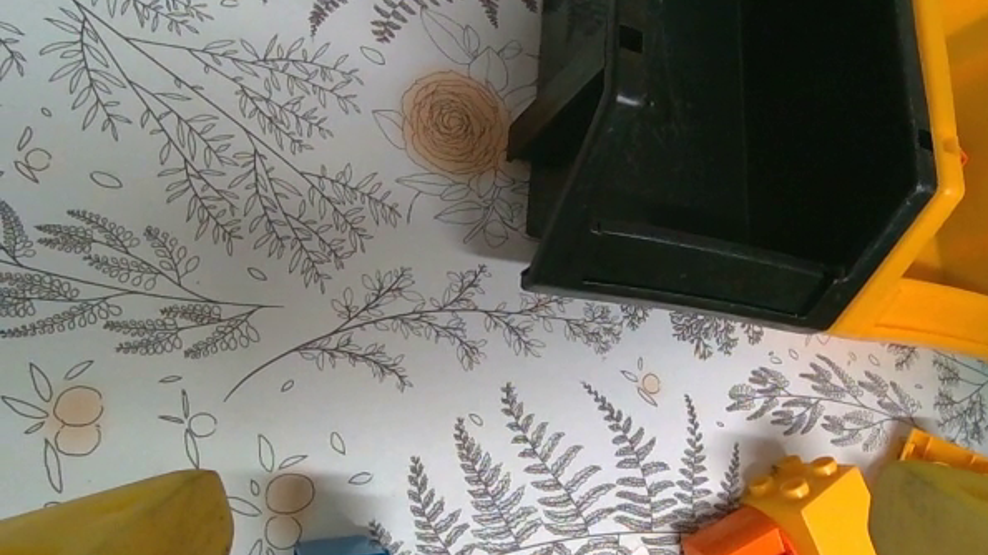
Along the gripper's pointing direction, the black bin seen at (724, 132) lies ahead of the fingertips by 204 millimetres.
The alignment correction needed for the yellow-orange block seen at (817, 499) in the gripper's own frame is 92 millimetres to the right and 96 millimetres down.
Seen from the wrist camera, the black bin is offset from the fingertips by 78 millimetres to the right.
